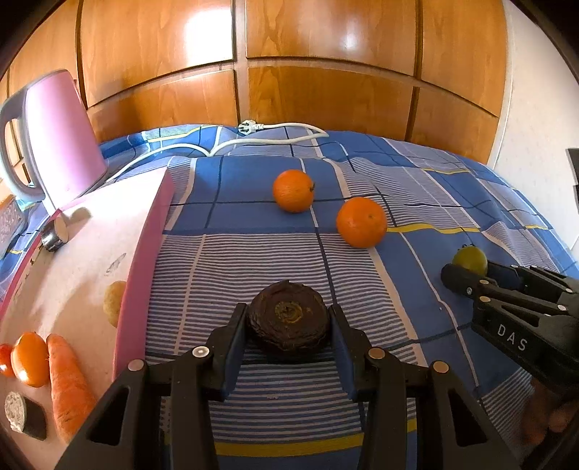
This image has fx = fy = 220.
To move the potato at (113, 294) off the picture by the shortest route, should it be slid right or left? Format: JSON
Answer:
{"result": "left"}
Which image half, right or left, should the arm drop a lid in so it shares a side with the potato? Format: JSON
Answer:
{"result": "left"}
